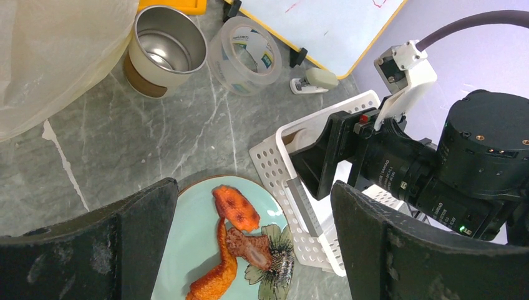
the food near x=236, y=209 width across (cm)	3.4
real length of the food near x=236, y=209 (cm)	7.4
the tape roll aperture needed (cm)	10.1
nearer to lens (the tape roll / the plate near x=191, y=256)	plate
